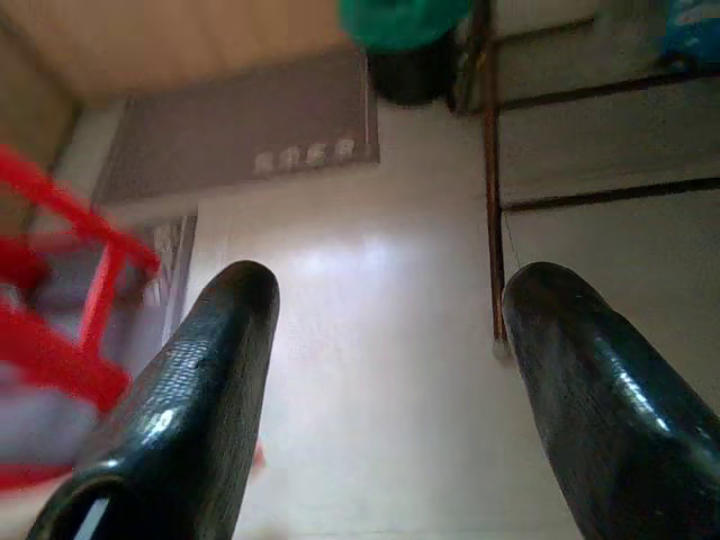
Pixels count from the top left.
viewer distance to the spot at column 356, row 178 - 99.3 cm
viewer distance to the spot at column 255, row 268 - 9.8 cm
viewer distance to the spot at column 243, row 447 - 6.9 cm
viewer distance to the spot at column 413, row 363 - 78.0 cm
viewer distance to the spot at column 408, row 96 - 102.8 cm
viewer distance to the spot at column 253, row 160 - 108.5 cm
